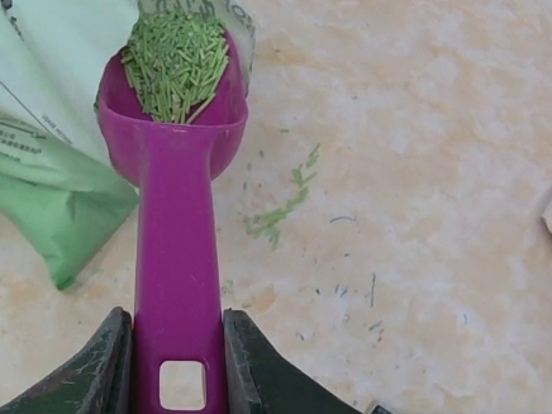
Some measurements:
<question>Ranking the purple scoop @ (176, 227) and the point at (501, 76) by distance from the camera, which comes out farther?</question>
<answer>When the purple scoop @ (176, 227) and the point at (501, 76) are compared by camera distance, the farther is the point at (501, 76).</answer>
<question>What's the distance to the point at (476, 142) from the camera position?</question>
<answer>Measured from the camera, the point at (476, 142) is 18.1 in away.</answer>
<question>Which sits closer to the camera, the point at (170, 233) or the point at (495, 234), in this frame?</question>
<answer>Between the point at (170, 233) and the point at (495, 234), the one that comes first in depth is the point at (170, 233).</answer>
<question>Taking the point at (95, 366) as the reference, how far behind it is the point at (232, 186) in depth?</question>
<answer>The depth gap between the point at (95, 366) and the farther point at (232, 186) is 12.1 in.</answer>
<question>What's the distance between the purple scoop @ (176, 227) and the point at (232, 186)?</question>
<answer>The straight-line distance between the purple scoop @ (176, 227) and the point at (232, 186) is 9.9 in.</answer>
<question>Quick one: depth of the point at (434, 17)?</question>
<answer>The point at (434, 17) is at a depth of 20.1 in.</answer>
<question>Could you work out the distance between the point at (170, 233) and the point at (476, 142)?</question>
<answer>distance from the point at (170, 233) to the point at (476, 142) is roughly 14.4 in</answer>
